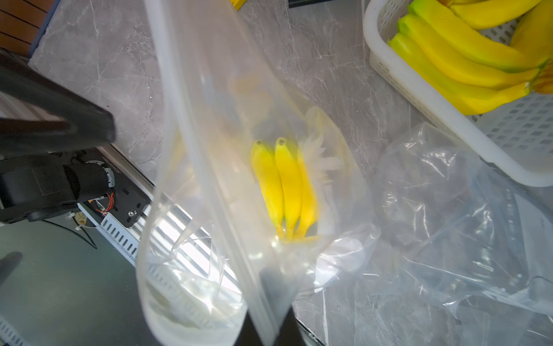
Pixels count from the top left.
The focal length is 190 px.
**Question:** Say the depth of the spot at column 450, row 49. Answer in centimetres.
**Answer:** 25.7

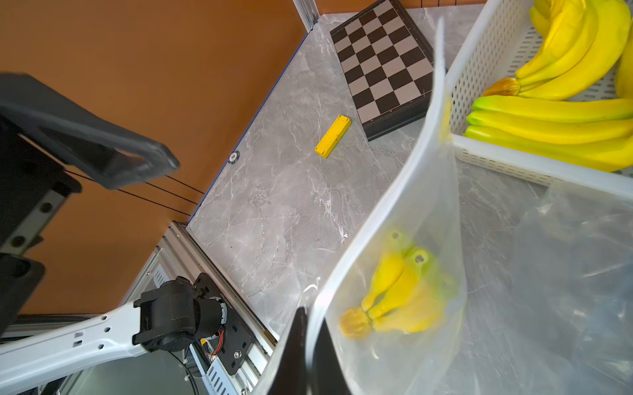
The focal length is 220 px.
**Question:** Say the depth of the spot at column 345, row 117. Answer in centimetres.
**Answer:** 47.1

